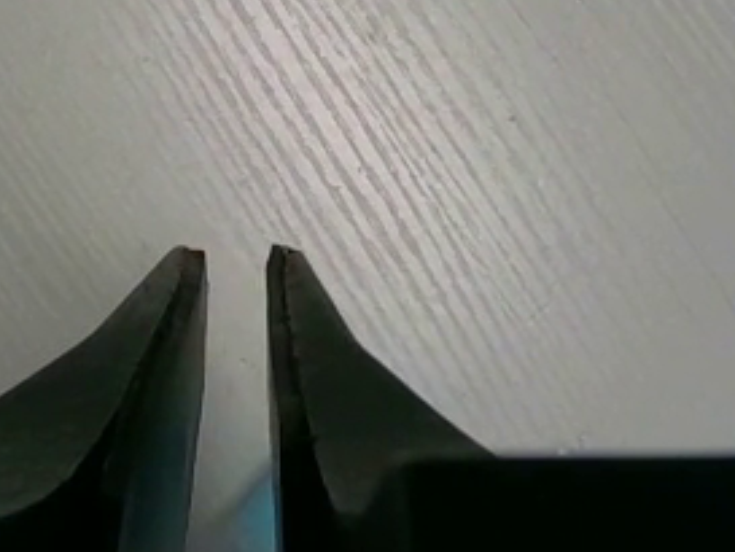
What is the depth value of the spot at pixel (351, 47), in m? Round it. 0.24 metres or so.
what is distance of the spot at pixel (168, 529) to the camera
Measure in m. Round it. Somewhere near 0.11 metres.
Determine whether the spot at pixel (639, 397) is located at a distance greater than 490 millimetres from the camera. No.
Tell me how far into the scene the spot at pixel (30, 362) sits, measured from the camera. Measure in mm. The camera is 230 millimetres from the spot at pixel (30, 362).
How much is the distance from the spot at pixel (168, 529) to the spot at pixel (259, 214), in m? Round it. Close to 0.13 metres.
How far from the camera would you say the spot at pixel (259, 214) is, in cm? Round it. Somewhere near 24 centimetres.
